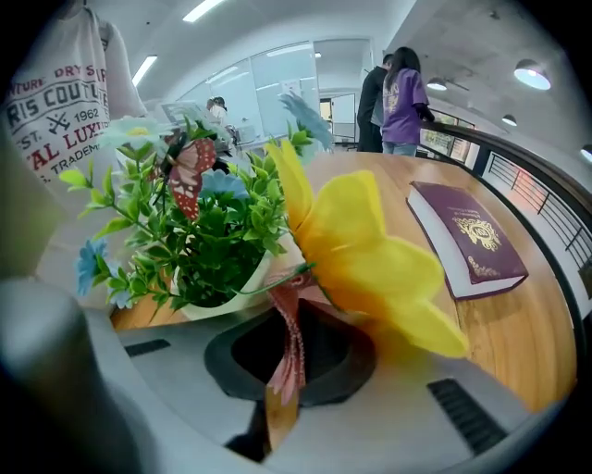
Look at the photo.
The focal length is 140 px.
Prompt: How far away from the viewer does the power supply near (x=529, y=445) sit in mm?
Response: Power supply not visible.

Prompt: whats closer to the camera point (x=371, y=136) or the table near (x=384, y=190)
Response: The table near (x=384, y=190).

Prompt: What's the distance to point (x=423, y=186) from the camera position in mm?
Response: 208 mm.

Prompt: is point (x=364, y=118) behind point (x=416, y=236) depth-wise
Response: Yes.

